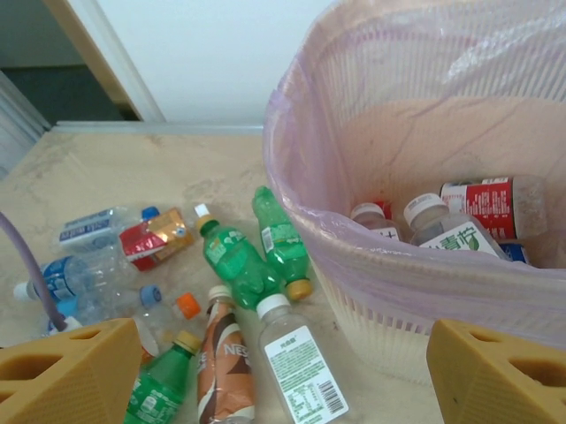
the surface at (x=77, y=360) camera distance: 7 centimetres
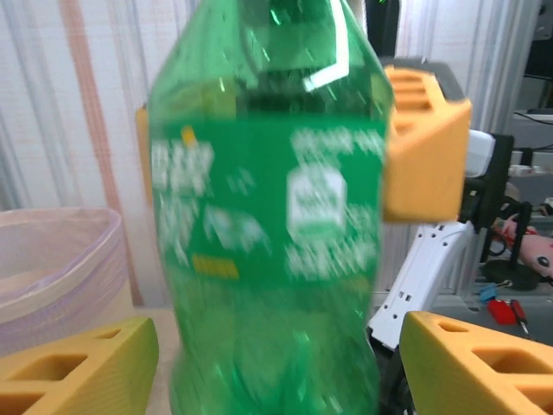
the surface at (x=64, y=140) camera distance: 69 centimetres
